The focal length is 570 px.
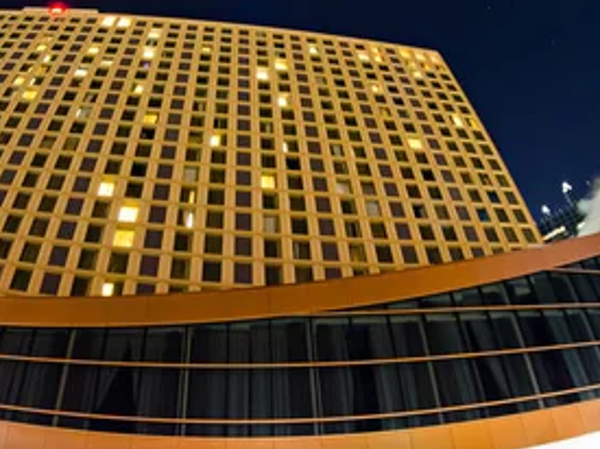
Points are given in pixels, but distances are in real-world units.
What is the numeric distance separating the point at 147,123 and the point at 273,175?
38.6ft

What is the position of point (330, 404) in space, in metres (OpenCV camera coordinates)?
(1.02, 6.55, 21.29)

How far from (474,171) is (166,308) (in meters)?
35.0

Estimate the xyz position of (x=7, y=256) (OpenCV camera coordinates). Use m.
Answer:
(-19.04, 2.04, 35.30)

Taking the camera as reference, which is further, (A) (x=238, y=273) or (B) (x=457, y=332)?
(A) (x=238, y=273)

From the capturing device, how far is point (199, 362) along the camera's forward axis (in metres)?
21.8

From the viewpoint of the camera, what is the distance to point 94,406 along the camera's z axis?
2109 centimetres

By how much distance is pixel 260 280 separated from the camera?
1430 inches

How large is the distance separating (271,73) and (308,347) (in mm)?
38212

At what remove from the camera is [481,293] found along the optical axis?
79.9ft

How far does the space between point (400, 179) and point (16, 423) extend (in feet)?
110

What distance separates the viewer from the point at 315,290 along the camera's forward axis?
22.8m

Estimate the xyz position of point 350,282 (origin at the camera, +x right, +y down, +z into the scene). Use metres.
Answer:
(1.91, 2.27, 23.05)

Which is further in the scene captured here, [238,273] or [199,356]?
[238,273]

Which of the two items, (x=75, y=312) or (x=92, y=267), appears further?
(x=92, y=267)

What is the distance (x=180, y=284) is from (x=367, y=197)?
16.5m

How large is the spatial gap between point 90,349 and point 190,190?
2003cm

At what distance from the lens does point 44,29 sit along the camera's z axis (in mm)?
55961

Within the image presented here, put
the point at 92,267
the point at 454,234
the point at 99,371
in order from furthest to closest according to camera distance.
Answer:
the point at 454,234 → the point at 92,267 → the point at 99,371

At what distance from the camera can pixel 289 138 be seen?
47.2 m

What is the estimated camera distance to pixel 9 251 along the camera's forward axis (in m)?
35.5

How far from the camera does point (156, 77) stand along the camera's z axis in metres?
50.6

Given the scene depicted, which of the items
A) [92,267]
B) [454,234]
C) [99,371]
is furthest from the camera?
[454,234]
